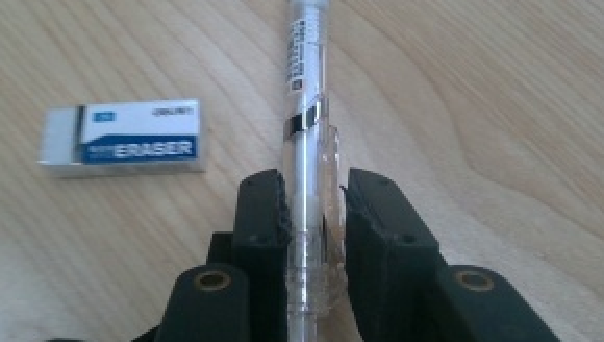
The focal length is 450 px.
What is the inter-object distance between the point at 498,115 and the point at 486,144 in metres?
0.010

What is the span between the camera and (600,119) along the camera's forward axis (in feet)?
0.438

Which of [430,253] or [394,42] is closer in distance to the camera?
[430,253]

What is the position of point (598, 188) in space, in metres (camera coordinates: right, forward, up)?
(0.080, 0.126, -0.005)

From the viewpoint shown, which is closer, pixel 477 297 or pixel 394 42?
pixel 477 297

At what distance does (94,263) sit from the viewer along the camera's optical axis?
0.117 metres

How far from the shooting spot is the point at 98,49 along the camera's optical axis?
0.460ft

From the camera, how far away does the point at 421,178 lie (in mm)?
127

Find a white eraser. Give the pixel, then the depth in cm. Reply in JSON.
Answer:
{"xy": [121, 138], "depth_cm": 11.7}

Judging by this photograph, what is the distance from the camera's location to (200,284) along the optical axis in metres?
0.065

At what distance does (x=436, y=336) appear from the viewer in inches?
2.70

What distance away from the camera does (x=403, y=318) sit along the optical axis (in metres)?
0.073

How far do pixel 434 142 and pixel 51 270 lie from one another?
0.111 m

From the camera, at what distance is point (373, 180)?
9.2 cm

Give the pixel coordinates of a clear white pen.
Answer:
(307, 96)

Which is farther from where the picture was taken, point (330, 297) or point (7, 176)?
point (7, 176)

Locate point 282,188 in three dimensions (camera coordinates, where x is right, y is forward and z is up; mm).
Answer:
(-4, 94, -4)

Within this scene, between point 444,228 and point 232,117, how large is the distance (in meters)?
0.067

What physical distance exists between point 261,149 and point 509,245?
2.79 inches
